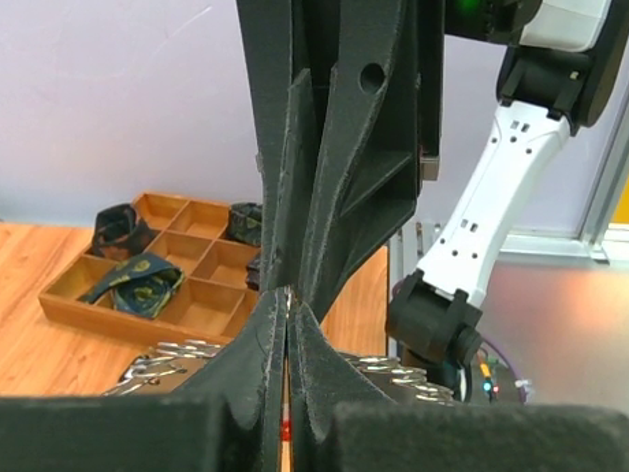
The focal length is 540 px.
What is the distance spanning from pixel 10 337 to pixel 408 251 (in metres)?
0.565

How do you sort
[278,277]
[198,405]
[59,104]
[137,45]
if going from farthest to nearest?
[59,104], [137,45], [278,277], [198,405]

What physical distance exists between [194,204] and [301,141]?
2.261 feet

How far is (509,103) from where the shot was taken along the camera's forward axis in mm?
518

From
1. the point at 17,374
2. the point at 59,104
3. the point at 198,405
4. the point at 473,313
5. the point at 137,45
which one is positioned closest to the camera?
the point at 198,405

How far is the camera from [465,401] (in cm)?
54.1

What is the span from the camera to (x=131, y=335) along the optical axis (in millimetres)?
651

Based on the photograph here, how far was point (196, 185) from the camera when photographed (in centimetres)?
86.3

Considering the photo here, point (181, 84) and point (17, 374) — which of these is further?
point (181, 84)

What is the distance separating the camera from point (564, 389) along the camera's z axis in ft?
1.999

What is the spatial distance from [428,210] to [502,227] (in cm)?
35.2

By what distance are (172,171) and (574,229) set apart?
0.631 m

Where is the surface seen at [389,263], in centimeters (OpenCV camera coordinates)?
(10.9, 4.0, 79.1)

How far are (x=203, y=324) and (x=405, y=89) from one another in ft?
1.812

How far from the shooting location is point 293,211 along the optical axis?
17.6 cm

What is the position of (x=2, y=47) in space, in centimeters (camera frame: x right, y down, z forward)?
(-45.7, -27.6, 75.6)

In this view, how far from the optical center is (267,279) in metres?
0.170

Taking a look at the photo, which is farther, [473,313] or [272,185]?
[473,313]

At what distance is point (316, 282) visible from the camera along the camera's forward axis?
16.6 cm

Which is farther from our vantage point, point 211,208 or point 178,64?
point 211,208

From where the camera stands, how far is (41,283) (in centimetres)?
75.6

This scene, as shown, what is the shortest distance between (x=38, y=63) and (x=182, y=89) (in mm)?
218

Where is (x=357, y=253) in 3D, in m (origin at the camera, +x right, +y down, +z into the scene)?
(0.015, 0.006, 0.194)
